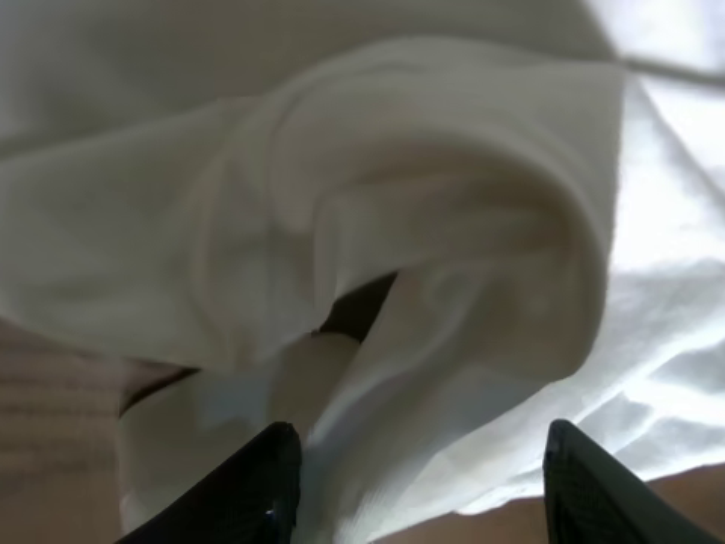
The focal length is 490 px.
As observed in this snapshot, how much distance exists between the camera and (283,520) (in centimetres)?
8.8

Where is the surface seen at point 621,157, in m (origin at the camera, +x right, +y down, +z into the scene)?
(0.064, -0.028, 0.115)

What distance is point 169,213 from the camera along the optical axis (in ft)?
0.344

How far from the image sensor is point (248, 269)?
0.365 feet

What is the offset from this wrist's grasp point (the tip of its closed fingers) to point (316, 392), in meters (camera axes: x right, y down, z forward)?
(-0.020, -0.005, 0.026)

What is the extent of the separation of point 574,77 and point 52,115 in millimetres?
106

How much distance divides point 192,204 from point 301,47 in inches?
1.51

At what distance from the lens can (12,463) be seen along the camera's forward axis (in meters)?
0.117

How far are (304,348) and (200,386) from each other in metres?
0.025

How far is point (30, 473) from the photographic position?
0.119m

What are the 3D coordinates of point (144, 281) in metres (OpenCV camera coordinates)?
(-0.046, 0.002, 0.109)

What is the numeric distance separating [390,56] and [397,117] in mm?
12

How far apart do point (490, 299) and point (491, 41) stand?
58 millimetres

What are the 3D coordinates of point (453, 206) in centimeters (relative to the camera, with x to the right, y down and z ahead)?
(2.1, -1.5, 11.1)

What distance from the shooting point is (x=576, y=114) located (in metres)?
0.110

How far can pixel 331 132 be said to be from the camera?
0.102m

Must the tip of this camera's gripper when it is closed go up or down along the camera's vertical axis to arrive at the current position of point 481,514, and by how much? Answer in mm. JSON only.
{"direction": "down", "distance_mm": 48}

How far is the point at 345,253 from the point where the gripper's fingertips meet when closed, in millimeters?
43

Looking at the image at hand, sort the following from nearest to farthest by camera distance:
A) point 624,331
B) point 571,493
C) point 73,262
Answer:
1. point 571,493
2. point 73,262
3. point 624,331

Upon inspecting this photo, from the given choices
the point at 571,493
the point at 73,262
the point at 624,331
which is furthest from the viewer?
the point at 624,331

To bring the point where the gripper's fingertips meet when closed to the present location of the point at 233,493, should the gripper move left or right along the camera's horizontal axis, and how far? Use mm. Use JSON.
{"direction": "left", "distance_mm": 26}

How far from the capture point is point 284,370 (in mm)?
120

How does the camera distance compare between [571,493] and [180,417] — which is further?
[180,417]

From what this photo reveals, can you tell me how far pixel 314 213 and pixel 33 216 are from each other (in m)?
0.053

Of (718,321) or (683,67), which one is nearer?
(683,67)

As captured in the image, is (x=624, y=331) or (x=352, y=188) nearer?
(x=352, y=188)

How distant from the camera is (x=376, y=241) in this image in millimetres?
112
